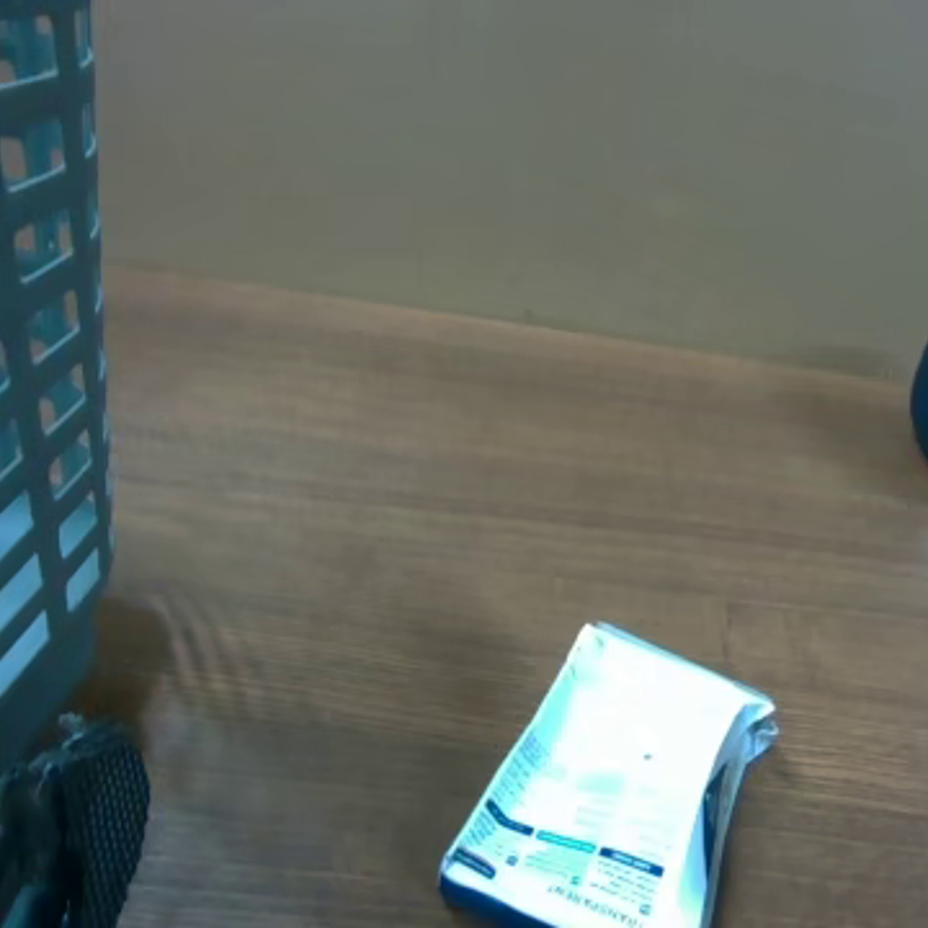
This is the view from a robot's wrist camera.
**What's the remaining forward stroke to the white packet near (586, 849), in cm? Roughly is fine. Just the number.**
10

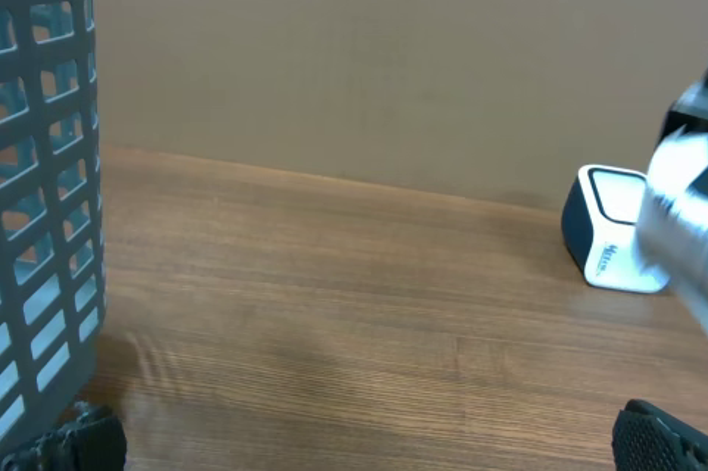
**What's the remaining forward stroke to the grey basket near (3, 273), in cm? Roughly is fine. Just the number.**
10

